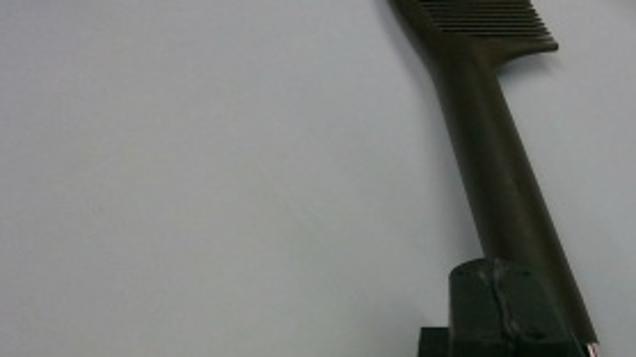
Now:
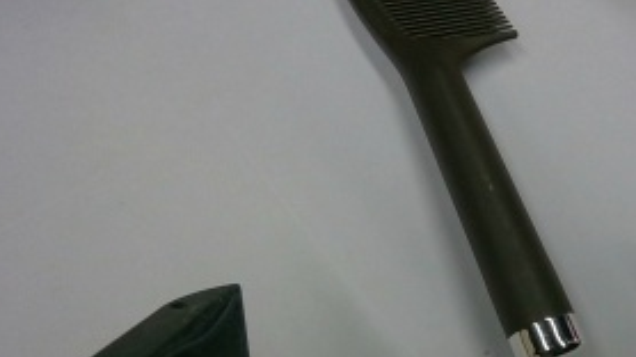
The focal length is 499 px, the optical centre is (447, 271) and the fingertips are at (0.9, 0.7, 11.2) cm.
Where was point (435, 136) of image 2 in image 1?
[458, 134]
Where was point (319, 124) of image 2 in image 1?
[336, 122]
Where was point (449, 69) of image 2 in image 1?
[481, 65]
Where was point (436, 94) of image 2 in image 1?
[465, 92]
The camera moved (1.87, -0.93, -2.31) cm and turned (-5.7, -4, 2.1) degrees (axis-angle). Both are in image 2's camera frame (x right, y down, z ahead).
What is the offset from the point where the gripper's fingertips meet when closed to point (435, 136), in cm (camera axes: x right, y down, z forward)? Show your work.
Match in image 1: (458, 134)
Lens distortion: small
With the camera's turn undone = (458, 134) rotated by (5.7, 4, -2.1) degrees = (488, 77)
Parallax in y = 77 - 136 = -59 px
Pixels from centre = 77 - 271 = -194 px
Depth = (focal length · move down - pixels from centre · move ahead) / parallax = (499 · (-0.93) - (-194) · (-2.31)) / (-59) = (-464.07 - 448.14) / (-59) = -912.21 / (-59) = 15.5 cm
Right of the camera = (x - centre x) · depth / focal length = (435 - 447) · 15.5 / 499 = -0.4 cm
Down from the camera = (y - centre y) · depth / focal length = (136 - 271) · 15.5 / 499 = -4.2 cm
From the fingertips = (right, down, depth) - fingertips = (-0.4, -4.2, 15.5) - (0.9, 0.7, 11.2) = (-1.3, -4.9, 4.3) cm
Between the fingers? no
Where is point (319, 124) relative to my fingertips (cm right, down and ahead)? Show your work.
Match in image 1: (336, 122)
Lens distortion: small
With the camera's turn undone = (336, 122) rotated by (5.7, 4, -2.1) degrees = (362, 72)
Parallax in y = 72 - 124 = -52 px
Pixels from centre = 72 - 271 = -199 px
Depth = (focal length · move down - pixels from centre · move ahead) / parallax = (499 · (-0.93) - (-199) · (-2.31)) / (-52) = (-464.07 - 459.69) / (-52) = -923.76 / (-52) = 17.8 cm
Right of the camera = (x - centre x) · depth / focal length = (319 - 447) · 17.8 / 499 = -4.6 cm
Down from the camera = (y - centre y) · depth / focal length = (124 - 271) · 17.8 / 499 = -5.2 cm
From the fingertips = (right, down, depth) - fingertips = (-4.6, -5.2, 17.8) - (0.9, 0.7, 11.2) = (-5.5, -5.9, 6.6) cm
Between the fingers? no
